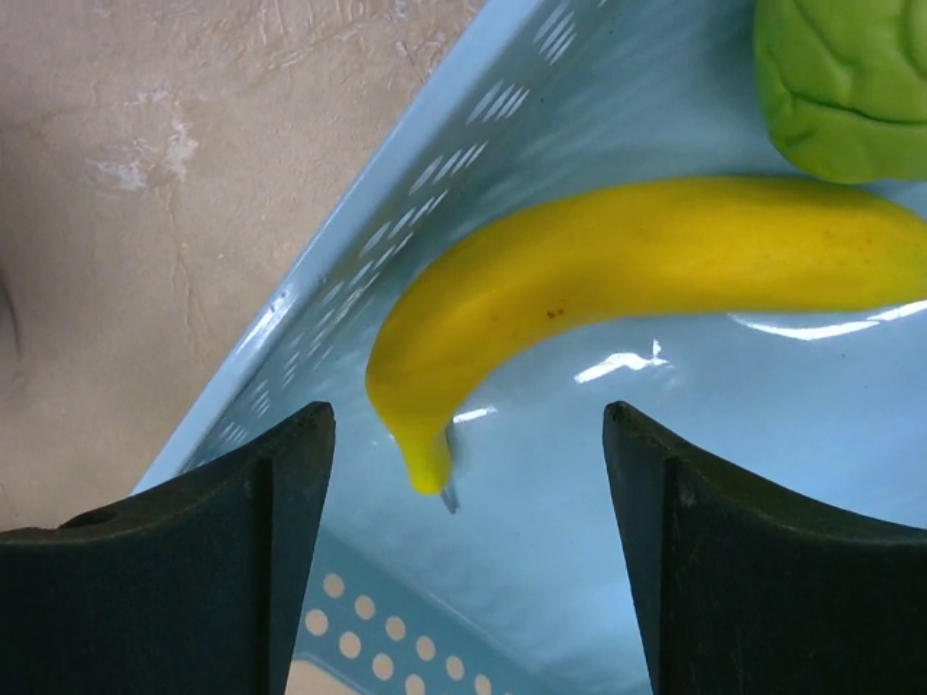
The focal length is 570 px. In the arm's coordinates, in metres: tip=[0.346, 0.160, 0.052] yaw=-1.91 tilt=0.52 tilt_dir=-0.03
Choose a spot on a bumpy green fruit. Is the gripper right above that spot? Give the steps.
Bumpy green fruit: at (842, 64)
Going straight down, the gripper lands at: (473, 402)
Offset right in the image ≈ 0.069 m
Offset up in the image ≈ 0.082 m
Image right, in the arm's axes = (cos(yaw), sin(yaw)) = (cos(-1.91), sin(-1.91)) = (-0.333, -0.943)
Image up, in the arm's axes = (-sin(yaw), cos(yaw)) = (0.943, -0.333)
Move = offset right * image right + offset up * image up = 0.069 * (-0.333, -0.943) + 0.082 * (0.943, -0.333) = (0.054, -0.092) m
Goal = tip + move = (0.346, 0.160) + (0.054, -0.092) = (0.400, 0.068) m
Length of the move = sqrt(0.054^2 + (-0.092)^2) = 0.107 m
Lined up (within 0.02 m)? 0.107 >= 0.02, so no
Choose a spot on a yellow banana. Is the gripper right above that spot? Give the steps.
Yellow banana: at (706, 245)
Going straight down, the gripper lands at: (473, 402)
Offset right in the image ≈ 0.054 m
Offset up in the image ≈ 0.046 m
Image right, in the arm's axes = (cos(yaw), sin(yaw)) = (cos(-1.91), sin(-1.91)) = (-0.333, -0.943)
Image up, in the arm's axes = (-sin(yaw), cos(yaw)) = (0.943, -0.333)
Move = offset right * image right + offset up * image up = 0.054 * (-0.333, -0.943) + 0.046 * (0.943, -0.333) = (0.025, -0.066) m
Goal = tip + move = (0.346, 0.160) + (0.025, -0.066) = (0.371, 0.094) m
Length of the move = sqrt(0.025^2 + (-0.066)^2) = 0.071 m
Lined up (within 0.02 m)? 0.071 >= 0.02, so no
